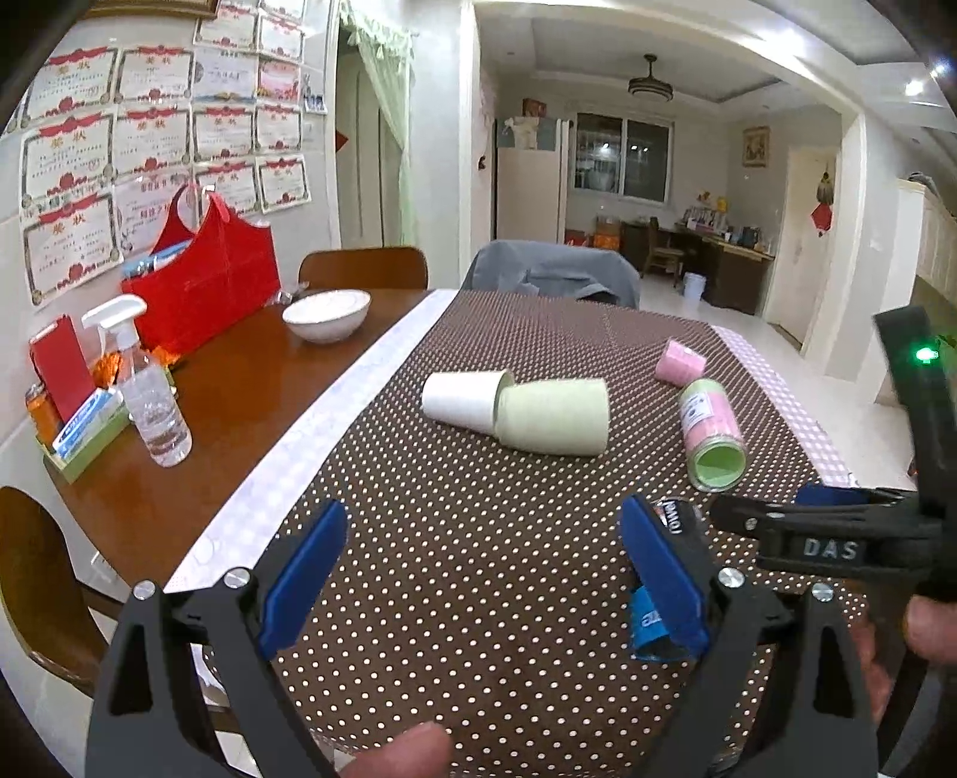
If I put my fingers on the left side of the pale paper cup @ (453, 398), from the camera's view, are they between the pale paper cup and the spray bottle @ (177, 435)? yes
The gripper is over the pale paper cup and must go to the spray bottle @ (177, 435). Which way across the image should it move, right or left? left
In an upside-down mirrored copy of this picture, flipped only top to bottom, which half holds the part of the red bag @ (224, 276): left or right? left
